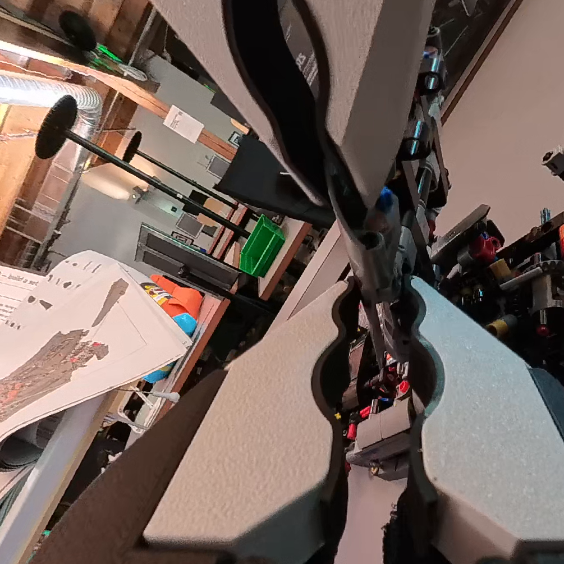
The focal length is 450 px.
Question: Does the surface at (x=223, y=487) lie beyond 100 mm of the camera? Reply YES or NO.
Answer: NO

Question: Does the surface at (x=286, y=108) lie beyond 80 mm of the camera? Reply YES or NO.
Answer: YES

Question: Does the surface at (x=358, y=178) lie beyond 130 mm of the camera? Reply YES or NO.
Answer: NO

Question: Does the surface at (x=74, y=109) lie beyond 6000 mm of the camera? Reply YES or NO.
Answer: NO

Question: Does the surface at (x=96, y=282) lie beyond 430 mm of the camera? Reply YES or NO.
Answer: YES

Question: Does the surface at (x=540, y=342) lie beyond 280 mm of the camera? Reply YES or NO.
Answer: NO

